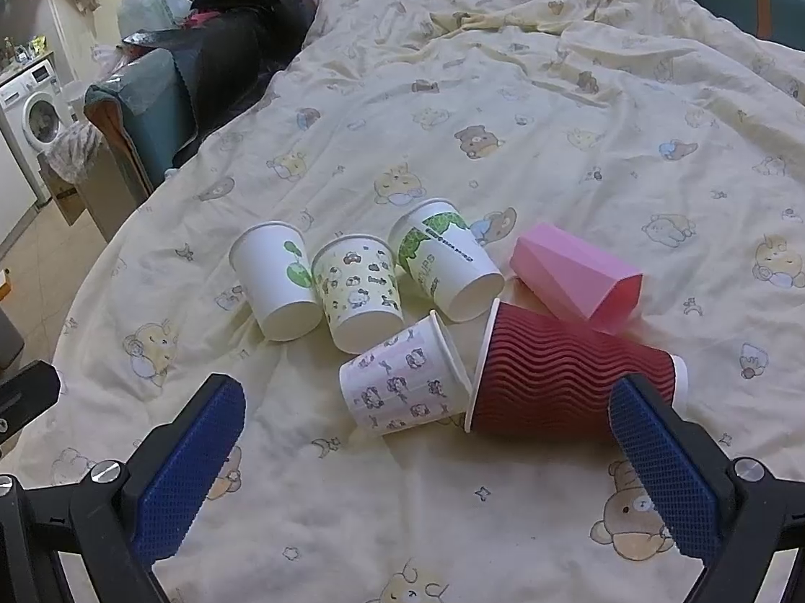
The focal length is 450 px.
**Question:** Suppose a depth sensor's output is colored so far things are bright and near things are dark. Which of the white cup at x=270, y=261 or the red ribbed cup at x=546, y=375 shows up darker?
**Answer:** the red ribbed cup

**Question:** Would the white cup at x=270, y=261 mostly fit inside a crop of the image's left half?
**Answer:** yes

**Question:** Looking from the camera, on which side of the white cup at x=270, y=261 would you fail to find the red ribbed cup at x=546, y=375, left or right?
**Answer:** left

**Question:** Which sideways nudge to the yellow cartoon cup at x=354, y=268 is the risky one with the red ribbed cup at x=546, y=375 nearby, left or right from the camera's view?
**Answer:** right

**Question:** To bring the camera into contact with one of the red ribbed cup at x=546, y=375 or the white cup at x=270, y=261, which needs more travel?
**Answer:** the white cup

